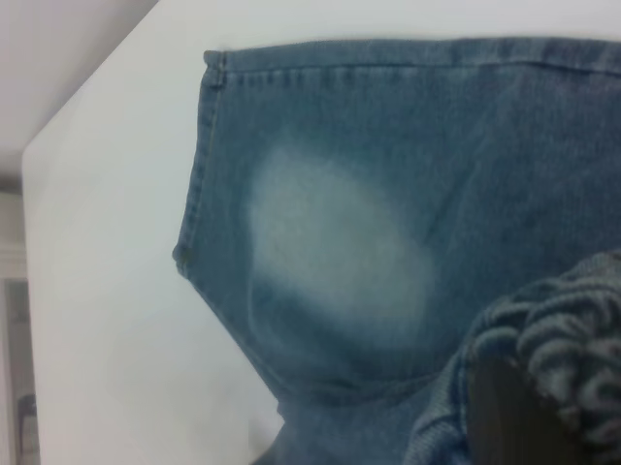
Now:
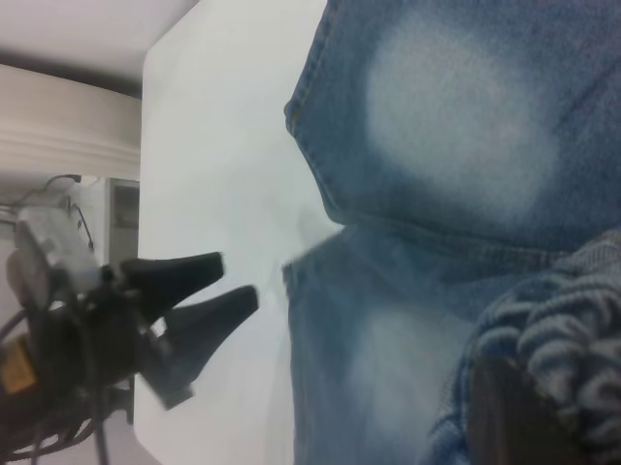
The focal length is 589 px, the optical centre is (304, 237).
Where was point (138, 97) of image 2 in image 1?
[20, 194]
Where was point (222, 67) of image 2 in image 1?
[97, 162]
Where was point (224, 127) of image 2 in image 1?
[105, 221]
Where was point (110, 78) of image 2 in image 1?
out of view
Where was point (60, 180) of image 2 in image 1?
out of view
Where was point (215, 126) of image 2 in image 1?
[97, 220]
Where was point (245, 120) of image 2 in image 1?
[125, 213]
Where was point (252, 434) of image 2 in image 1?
out of view
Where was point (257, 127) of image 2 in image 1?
[137, 219]
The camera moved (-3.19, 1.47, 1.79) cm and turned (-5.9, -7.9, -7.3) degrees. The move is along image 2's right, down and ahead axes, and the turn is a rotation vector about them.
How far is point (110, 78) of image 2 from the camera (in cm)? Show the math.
Same point in image 1: out of view, so can't triangulate
Depth ≈ 103.1 cm
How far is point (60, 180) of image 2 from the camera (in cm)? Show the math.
Same point in image 1: out of view, so can't triangulate
Depth ≈ 207.6 cm
